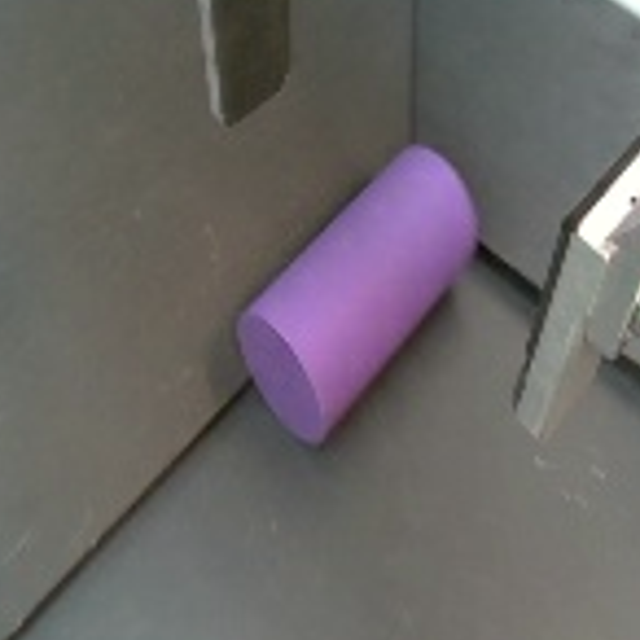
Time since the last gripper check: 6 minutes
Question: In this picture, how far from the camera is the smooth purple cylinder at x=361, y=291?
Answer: 27.3cm.

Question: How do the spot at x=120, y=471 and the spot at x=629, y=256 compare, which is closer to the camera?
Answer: The spot at x=629, y=256.

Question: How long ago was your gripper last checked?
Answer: 6 minutes ago

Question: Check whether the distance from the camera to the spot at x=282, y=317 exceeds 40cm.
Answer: No.

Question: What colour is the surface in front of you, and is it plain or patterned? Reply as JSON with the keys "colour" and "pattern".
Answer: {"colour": "grey", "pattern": "plain"}

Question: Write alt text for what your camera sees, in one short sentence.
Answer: A purple cylinder lies on its side in the corner of a grey bin, between two gripper fingers.

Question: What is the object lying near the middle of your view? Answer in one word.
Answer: Cylinder

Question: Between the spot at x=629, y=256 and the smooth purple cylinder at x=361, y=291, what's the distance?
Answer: 16.8cm.

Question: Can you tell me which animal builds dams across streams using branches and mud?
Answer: Beavers build dams out of branches and mud.

